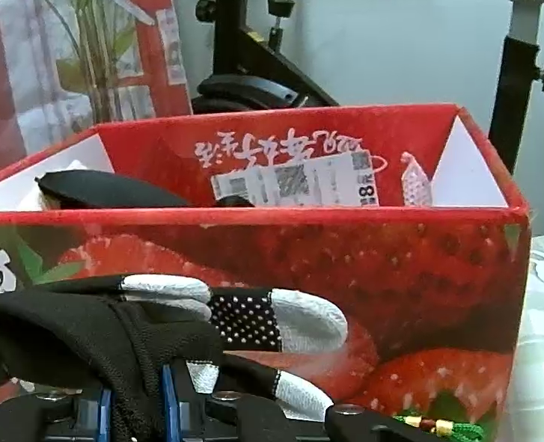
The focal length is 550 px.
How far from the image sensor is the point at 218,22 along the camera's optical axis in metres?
1.124

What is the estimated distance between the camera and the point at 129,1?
93.3cm

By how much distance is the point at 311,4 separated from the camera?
51.40 inches

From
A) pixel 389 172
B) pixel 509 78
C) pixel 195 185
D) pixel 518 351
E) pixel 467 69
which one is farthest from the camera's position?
pixel 467 69

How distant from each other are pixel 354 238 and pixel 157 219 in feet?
0.259

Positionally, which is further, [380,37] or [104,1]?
[380,37]

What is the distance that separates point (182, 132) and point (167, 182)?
46mm

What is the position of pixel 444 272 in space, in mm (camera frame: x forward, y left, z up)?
(204, -66, -19)

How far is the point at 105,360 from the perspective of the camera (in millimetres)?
128

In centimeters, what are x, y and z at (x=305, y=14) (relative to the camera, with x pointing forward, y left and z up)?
(132.2, -10.1, 50.6)

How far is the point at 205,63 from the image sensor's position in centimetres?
124.8

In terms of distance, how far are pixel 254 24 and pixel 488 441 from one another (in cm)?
105.0

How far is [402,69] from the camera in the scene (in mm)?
1247

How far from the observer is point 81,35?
854 millimetres

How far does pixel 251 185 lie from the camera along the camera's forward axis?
447mm

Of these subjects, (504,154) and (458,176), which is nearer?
(458,176)

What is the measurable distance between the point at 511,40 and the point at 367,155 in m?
0.609

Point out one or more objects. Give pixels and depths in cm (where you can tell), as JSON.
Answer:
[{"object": "black glove", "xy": [90, 337], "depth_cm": 13.2}, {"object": "green tasselled charm", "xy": [442, 427]}]
